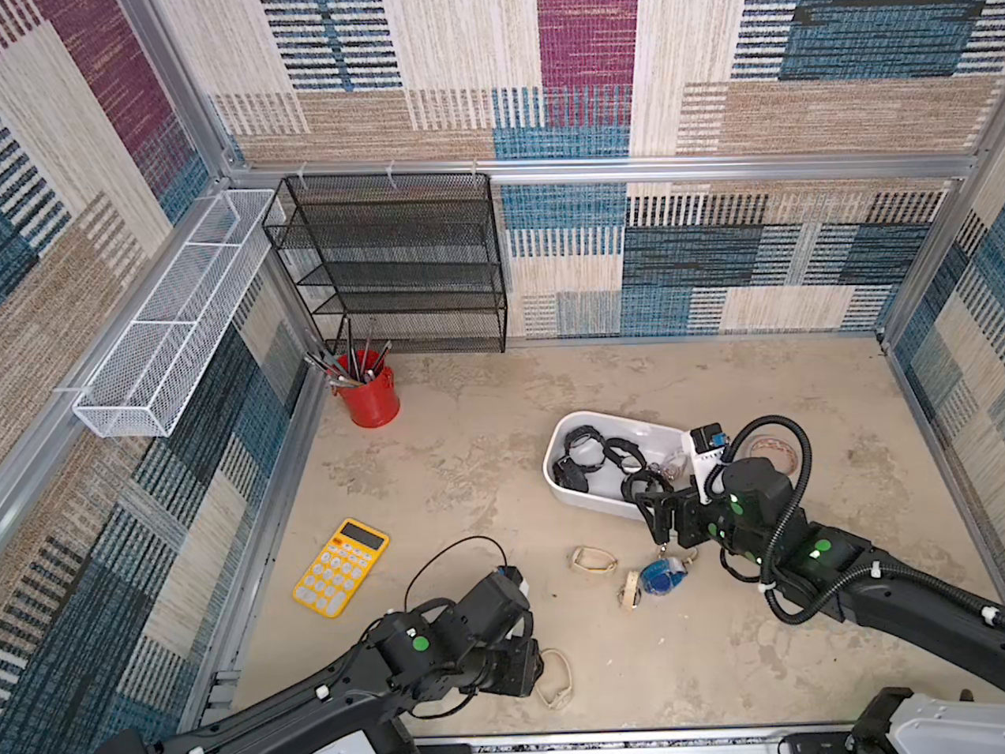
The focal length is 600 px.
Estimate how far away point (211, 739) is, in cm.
46.2
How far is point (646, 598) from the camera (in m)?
0.897
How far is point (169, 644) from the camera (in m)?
0.823
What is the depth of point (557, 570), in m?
0.919
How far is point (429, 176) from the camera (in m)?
0.942
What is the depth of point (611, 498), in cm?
92.7
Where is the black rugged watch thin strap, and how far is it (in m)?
(585, 446), 1.069 m
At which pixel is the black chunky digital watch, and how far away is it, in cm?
(568, 474), 96.2 cm
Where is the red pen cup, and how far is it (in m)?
(375, 403), 1.103 m
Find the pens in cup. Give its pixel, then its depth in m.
(349, 370), 1.067 m
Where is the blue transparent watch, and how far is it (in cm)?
(660, 576), 85.4 cm
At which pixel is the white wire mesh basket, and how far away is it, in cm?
(233, 238), 91.6 cm
